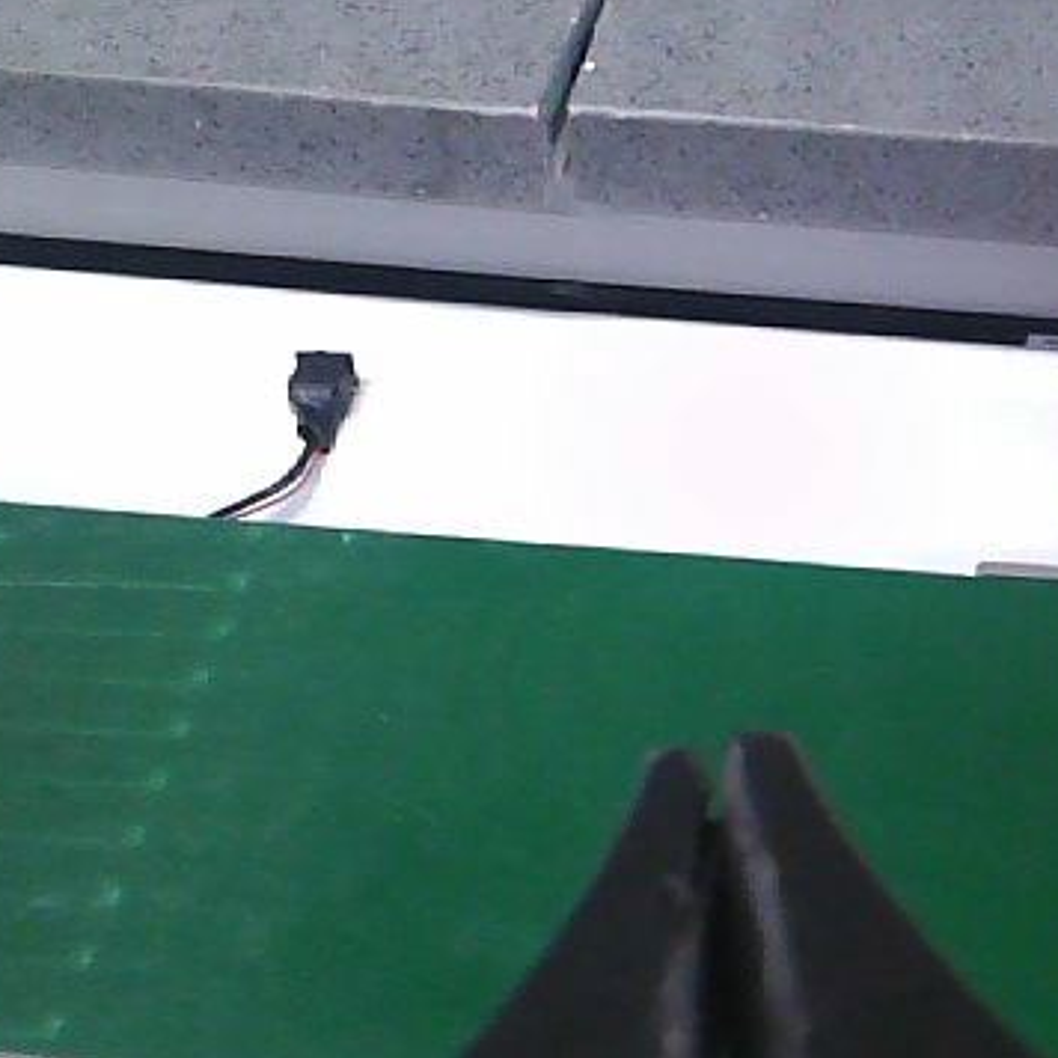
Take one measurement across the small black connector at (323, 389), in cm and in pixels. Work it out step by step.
Physical size ≈ 3.6 cm
Edge pixels: (323, 352), (323, 450)
Size in pixels = 450 − 352 = 98 px
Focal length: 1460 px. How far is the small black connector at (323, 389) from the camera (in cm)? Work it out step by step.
Distance = focal length × physical size ÷ size in pixels = 1460 × 3.6 ÷ 98 = 53.6 cm
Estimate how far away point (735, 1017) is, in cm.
9.7
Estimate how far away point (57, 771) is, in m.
0.35
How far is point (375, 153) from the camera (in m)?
0.51
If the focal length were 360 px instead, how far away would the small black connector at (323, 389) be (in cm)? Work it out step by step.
Distance = focal length × physical size ÷ size in pixels = 360 × 3.6 ÷ 98 = 13.2 cm
